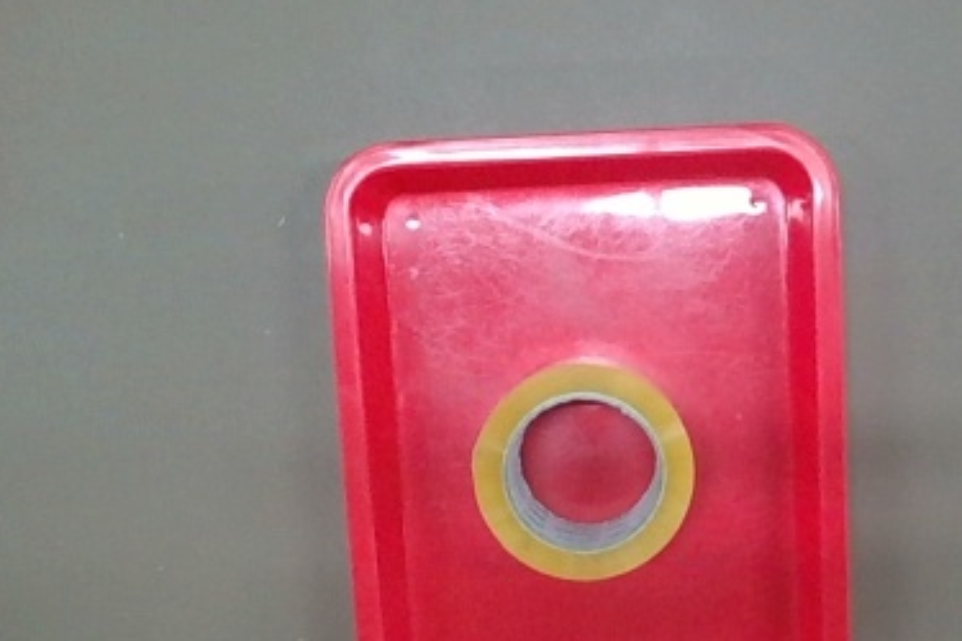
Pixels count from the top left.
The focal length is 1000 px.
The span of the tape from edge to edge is 11.3 cm.
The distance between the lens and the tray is 56.4 cm.
